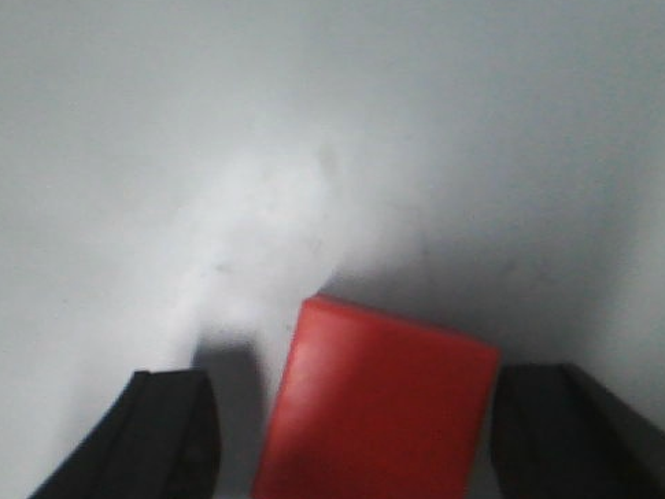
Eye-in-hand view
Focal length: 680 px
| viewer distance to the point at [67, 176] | 161 millimetres |
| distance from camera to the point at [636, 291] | 154 millimetres |
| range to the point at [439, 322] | 154 millimetres |
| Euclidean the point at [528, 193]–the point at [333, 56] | 56 millimetres |
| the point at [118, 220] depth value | 160 millimetres |
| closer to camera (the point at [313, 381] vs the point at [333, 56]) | the point at [313, 381] |
